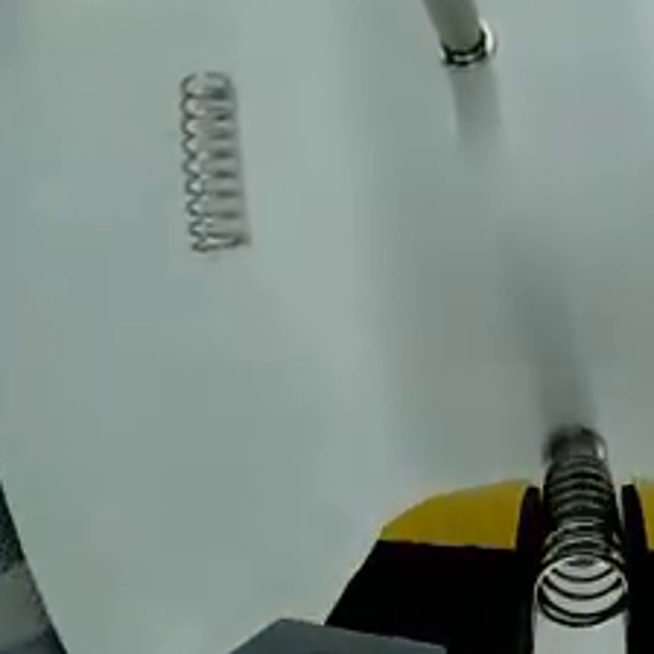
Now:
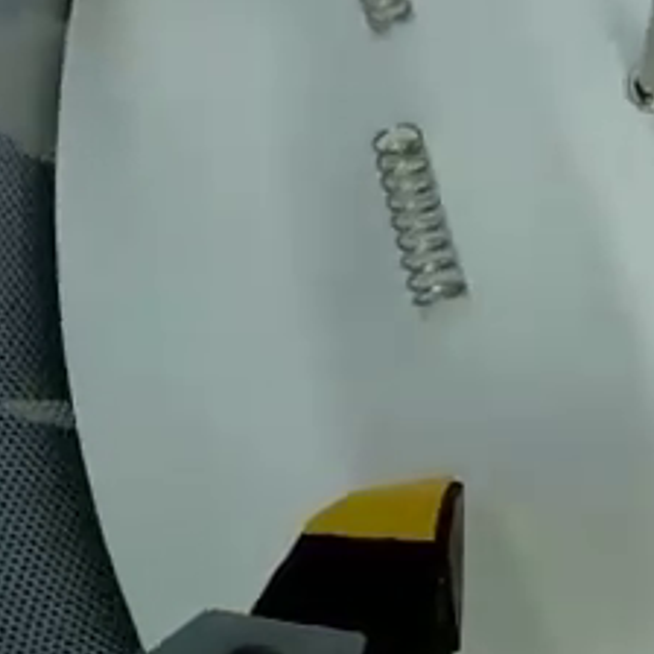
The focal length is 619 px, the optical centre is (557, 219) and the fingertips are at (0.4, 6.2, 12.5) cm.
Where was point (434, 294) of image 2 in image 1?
[212, 243]
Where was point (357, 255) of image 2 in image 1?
[153, 195]
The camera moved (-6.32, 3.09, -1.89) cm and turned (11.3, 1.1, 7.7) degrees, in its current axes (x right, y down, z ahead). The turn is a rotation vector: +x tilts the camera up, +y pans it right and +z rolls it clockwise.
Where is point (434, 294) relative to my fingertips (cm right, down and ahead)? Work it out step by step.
Match in image 1: (212, 243)
Lens distortion: too large to triangulate
Depth by eye: about 17.0 cm
Right of the camera = (x - centre x) * depth / focal length = (434 - 557) * 17.0 / 619 = -3.4 cm
Down from the camera = (y - centre y) * depth / focal length = (294 - 219) * 17.0 / 619 = 2.1 cm
From the fingertips = (right, down, depth) - fingertips = (-3.4, 2.1, 17.0) - (0.4, 6.2, 12.5) = (-3.8, -4.1, 4.5) cm
Between the fingers? no
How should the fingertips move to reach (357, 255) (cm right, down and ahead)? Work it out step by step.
Match in image 1: (153, 195)
Lens distortion: too large to triangulate
Depth by eye: about 17.4 cm
Right of the camera: about -5.8 cm
Down from the camera: about 1.1 cm
From the fingertips = (right, down, depth) - fingertips = (-5.8, 1.1, 17.4) - (0.4, 6.2, 12.5) = (-6.2, -5.1, 4.9) cm
Between the fingers? no
